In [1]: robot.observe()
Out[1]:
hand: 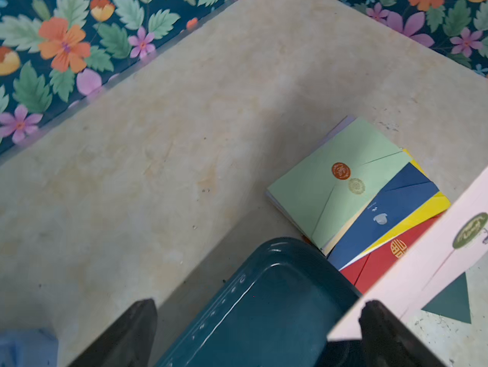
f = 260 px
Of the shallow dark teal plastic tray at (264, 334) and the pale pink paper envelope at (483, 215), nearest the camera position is the pale pink paper envelope.
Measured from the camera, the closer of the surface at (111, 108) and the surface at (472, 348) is the surface at (472, 348).
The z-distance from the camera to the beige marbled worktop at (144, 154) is 427 mm.
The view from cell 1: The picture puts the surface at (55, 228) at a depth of 378 mm.
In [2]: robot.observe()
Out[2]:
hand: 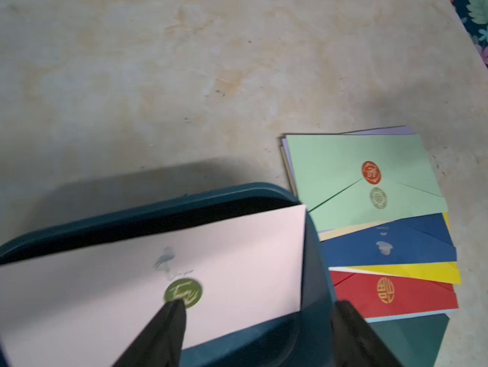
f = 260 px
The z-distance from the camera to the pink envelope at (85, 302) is 181 mm.
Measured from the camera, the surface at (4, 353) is 182 mm away.
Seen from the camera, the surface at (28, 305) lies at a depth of 171 mm.
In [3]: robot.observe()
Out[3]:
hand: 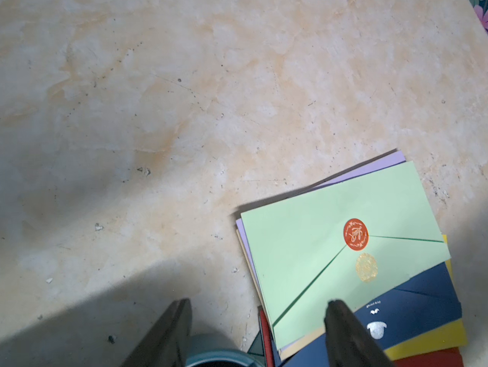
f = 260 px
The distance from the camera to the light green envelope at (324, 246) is 252 mm.
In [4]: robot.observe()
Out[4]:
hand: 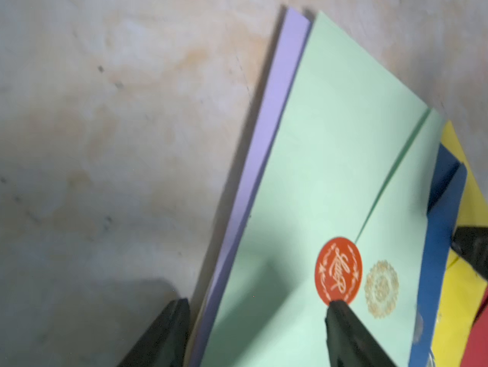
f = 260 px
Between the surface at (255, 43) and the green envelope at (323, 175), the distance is 67 mm.
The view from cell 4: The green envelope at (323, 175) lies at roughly 120 mm from the camera.
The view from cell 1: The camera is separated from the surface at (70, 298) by 341 mm.
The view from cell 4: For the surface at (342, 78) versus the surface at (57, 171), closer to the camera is the surface at (57, 171).
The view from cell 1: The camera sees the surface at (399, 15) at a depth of 581 mm.
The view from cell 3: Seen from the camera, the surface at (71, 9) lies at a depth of 240 mm.
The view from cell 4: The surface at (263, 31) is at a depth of 120 mm.
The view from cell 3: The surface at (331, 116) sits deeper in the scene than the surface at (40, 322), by 85 mm.
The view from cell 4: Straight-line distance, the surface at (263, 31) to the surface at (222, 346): 130 mm.
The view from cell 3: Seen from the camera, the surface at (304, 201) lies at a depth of 258 mm.
